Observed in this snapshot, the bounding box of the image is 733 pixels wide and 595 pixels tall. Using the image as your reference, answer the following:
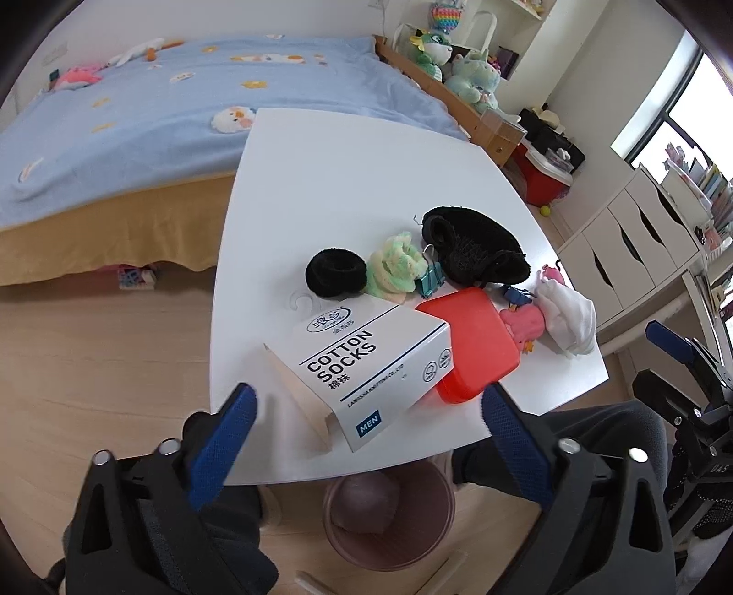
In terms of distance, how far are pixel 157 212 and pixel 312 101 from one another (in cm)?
33.5

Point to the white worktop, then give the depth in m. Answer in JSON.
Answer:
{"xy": [348, 173], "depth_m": 0.236}

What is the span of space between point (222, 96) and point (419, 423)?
676mm

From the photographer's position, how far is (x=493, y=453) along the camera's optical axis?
43.4cm

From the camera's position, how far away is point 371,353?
114mm

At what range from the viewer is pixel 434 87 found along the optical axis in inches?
21.33

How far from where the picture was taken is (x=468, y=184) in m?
0.292

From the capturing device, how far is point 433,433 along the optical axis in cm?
14.5

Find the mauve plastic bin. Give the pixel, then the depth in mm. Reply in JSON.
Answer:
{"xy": [389, 517], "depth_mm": 471}

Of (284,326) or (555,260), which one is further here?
(555,260)

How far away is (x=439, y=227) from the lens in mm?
185

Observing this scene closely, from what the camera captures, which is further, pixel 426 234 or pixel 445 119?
pixel 445 119

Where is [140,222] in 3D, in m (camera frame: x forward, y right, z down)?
(0.367, -0.416, -0.160)

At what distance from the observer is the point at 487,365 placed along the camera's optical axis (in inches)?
5.97

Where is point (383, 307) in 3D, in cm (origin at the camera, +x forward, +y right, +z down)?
(14.6, 0.7, -0.2)

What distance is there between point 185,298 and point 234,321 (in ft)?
2.033

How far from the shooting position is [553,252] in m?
0.284

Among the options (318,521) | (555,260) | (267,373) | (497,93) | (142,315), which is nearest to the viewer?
(267,373)

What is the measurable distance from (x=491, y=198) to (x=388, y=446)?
29.0cm
